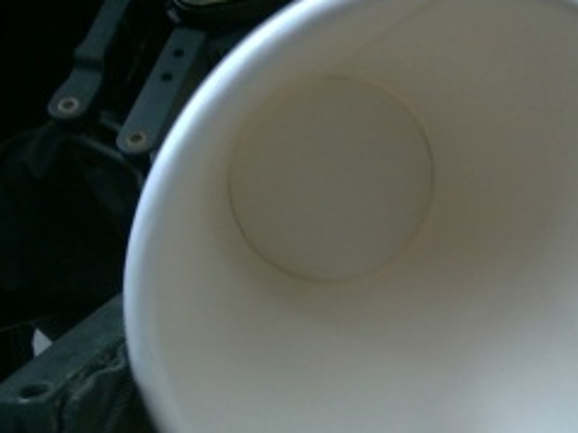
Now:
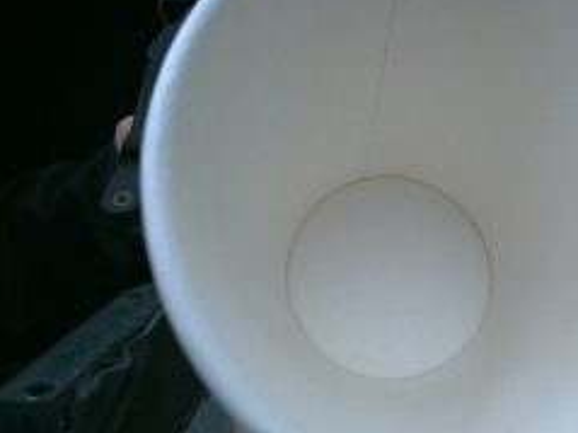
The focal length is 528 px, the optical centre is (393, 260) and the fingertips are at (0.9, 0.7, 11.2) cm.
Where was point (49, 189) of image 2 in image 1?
[44, 144]
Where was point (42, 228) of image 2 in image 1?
[38, 182]
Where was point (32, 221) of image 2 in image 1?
[28, 175]
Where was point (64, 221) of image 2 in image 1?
[60, 177]
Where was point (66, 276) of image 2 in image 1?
[62, 232]
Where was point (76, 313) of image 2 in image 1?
[73, 269]
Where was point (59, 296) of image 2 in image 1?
[56, 252]
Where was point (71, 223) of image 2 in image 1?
[68, 179]
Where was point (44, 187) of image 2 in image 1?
[39, 142]
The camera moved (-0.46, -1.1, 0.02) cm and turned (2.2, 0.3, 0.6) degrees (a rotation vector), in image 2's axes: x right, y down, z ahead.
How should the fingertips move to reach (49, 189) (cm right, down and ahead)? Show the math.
Same point in image 1: (44, 144)
Lens distortion: small
Without the rotation = (44, 144) rotated by (-2.2, -0.3, -0.6) degrees = (42, 168)
Shift in y = 168 - 189 = -21 px
Pixels from centre = 168 - 260 = -92 px
Depth = (focal length * move down - pixels from centre * move ahead) / shift = (528 * (-1.1) - (-92) * 0.02) / (-21) = (-580.8 - (-1.84)) / (-21) = -578.96 / (-21) = 27.6 cm
Right of the camera ≈ -18.2 cm
Down from the camera ≈ -3.7 cm
Offset = (right, down, depth) - fingertips = (-18.2, -3.7, 27.6) - (0.9, 0.7, 11.2) = (-19.1, -4.4, 16.4) cm
Would the fingertips close on that exact spot? no
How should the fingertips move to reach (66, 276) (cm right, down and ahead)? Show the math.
Same point in image 1: (62, 232)
Lens distortion: small, but the point shifts too little to triangulate reliably
Depth ≈ 28.2 cm
Right of the camera = (x - centre x) * depth / focal length = (66 - 393) * 28.2 / 528 = -17.5 cm
Down from the camera = (y - centre y) * depth / focal length = (276 - 260) * 28.2 / 528 = 0.9 cm
Offset = (right, down, depth) - fingertips = (-17.5, 0.9, 28.2) - (0.9, 0.7, 11.2) = (-18.4, 0.2, 17.0) cm
Would the fingertips close on that exact spot? no
